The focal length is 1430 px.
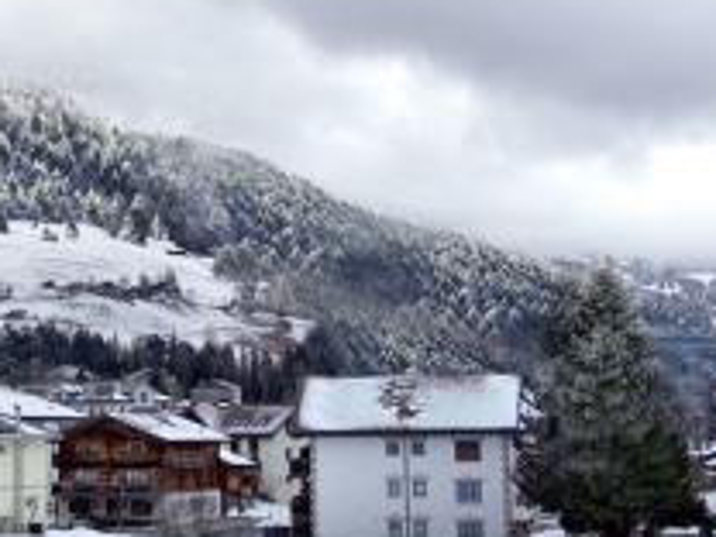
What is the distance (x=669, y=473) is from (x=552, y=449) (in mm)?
12031

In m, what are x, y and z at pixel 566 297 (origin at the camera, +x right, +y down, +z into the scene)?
(9.60, 1.38, 70.85)

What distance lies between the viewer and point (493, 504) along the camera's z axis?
58.9 metres

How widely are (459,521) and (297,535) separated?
9338 mm

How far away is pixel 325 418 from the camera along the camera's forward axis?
59.7 metres

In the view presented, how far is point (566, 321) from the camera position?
213ft

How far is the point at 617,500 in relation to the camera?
5401 centimetres

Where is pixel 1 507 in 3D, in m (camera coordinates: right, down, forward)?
(-18.12, 12.33, 71.66)

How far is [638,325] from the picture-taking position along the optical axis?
186 ft

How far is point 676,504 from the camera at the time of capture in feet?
185

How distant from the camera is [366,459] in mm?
59426

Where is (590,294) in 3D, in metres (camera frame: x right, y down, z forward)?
(8.62, 0.98, 57.11)

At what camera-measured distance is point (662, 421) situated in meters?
55.8

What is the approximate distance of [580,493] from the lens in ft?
178
